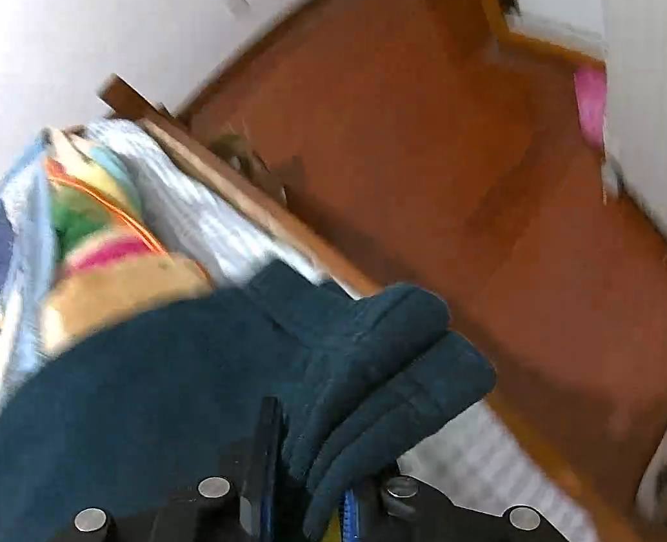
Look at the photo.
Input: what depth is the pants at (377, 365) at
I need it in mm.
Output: 97 mm
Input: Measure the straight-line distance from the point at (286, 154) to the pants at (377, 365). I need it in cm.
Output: 107.9 cm
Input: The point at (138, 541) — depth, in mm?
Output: 57 mm
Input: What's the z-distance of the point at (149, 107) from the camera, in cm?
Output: 82.7 cm
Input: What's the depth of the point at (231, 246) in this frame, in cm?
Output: 35.6 cm
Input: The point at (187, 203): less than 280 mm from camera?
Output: nope
